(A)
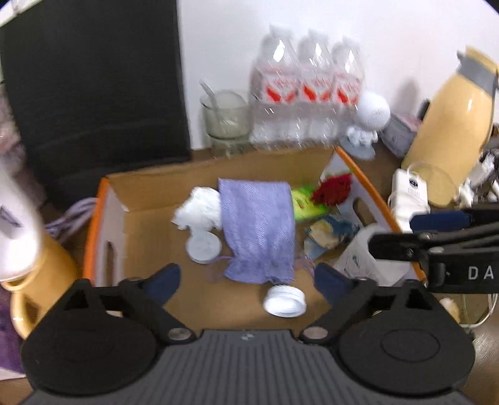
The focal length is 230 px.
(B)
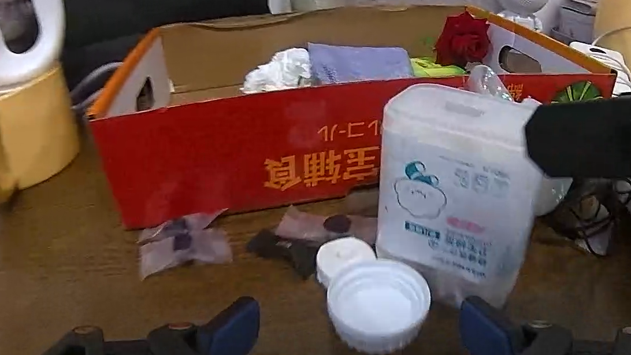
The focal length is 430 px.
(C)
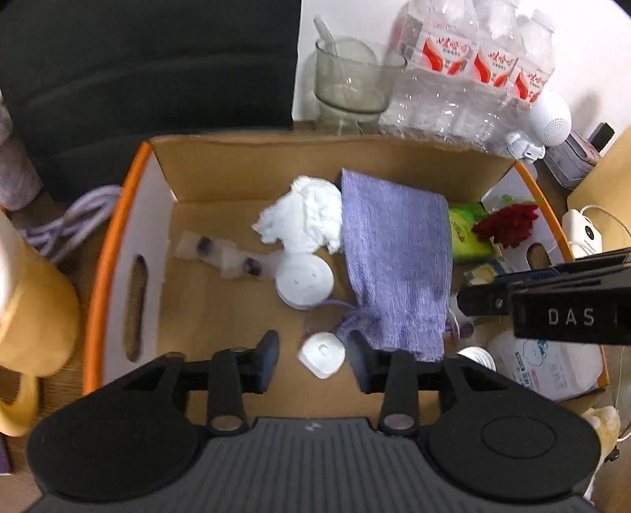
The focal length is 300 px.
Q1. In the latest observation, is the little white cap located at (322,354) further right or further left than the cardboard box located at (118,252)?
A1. right

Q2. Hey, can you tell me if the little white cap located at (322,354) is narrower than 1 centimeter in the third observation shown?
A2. no

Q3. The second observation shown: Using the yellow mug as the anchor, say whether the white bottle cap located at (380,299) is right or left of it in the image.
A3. right

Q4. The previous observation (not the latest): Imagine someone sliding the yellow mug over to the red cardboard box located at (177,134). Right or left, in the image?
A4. right

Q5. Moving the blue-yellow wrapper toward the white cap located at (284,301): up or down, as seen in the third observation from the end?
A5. down

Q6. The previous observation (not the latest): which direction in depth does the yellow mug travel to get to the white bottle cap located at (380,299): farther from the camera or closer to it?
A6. closer

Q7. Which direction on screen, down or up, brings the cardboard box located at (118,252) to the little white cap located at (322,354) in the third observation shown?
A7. down

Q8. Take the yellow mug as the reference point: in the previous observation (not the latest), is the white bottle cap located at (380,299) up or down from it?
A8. down

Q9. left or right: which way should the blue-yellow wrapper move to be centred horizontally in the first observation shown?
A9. left

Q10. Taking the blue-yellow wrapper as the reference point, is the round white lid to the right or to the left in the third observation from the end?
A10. left

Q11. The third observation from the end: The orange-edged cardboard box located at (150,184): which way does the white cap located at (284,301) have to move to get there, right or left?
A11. left

